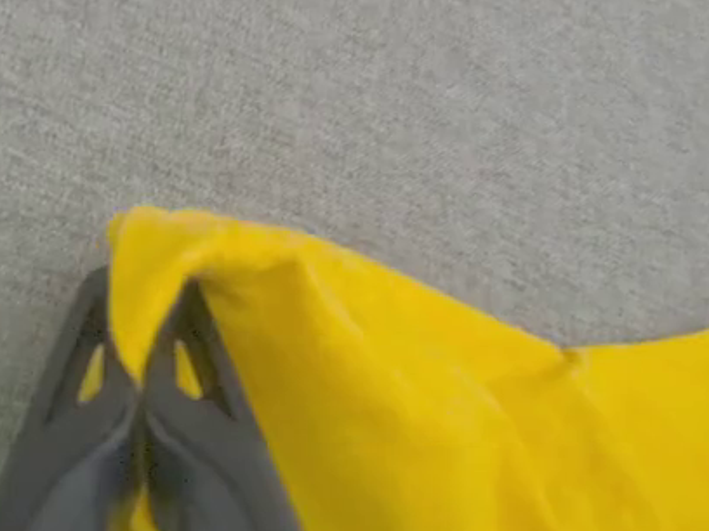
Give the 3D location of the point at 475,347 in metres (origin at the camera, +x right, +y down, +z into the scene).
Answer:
(0.023, 0.016, 0.180)

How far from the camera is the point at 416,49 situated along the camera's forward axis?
0.200 metres

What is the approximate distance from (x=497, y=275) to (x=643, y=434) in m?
0.045

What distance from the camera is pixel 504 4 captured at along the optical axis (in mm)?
224

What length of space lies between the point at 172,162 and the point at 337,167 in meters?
0.037

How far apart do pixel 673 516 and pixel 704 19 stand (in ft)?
0.495

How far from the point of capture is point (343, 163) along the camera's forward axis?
0.178m

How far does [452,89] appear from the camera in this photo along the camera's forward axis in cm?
20.3

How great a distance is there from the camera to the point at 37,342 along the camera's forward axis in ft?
0.431

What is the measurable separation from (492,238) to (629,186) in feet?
0.163

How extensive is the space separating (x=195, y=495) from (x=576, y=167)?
0.538ft

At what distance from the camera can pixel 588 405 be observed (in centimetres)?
18.8

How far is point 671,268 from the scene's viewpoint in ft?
0.740

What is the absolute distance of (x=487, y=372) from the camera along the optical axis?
0.181 metres

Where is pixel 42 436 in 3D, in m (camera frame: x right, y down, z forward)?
(-0.028, 0.016, 0.074)

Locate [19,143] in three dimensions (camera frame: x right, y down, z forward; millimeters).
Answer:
(-57, -22, 139)

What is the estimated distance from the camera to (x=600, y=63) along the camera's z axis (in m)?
0.238
